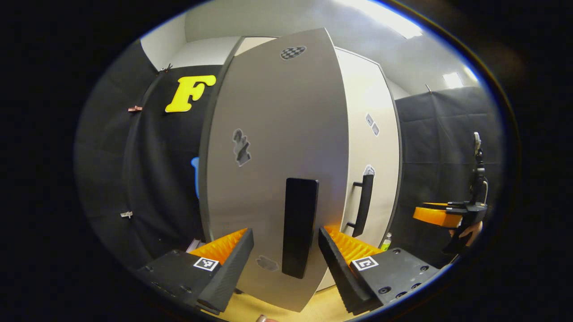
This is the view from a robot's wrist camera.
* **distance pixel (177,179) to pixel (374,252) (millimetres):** 863
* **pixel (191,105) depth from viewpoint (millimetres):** 643
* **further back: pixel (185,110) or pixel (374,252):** pixel (185,110)
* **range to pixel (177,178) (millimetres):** 619
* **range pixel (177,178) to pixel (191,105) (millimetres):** 486
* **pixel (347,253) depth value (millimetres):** 77
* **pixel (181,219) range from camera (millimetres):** 613
